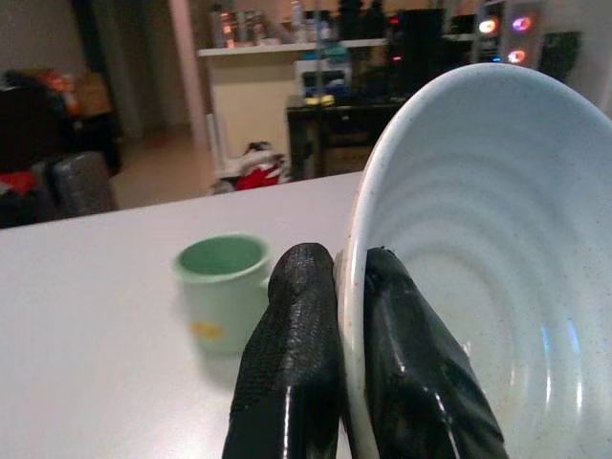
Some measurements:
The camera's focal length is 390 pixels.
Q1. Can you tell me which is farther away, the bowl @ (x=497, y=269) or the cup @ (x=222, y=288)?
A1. It's the cup.

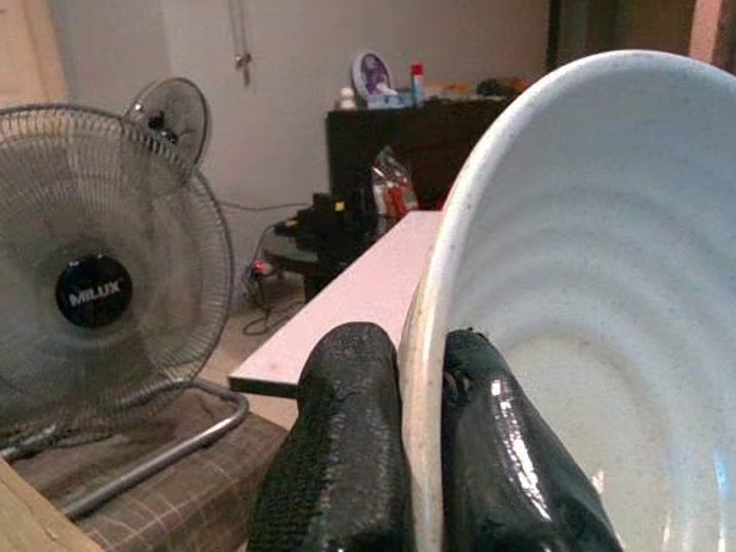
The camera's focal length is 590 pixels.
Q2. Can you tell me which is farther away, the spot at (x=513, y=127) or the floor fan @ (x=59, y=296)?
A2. It's the floor fan @ (x=59, y=296).

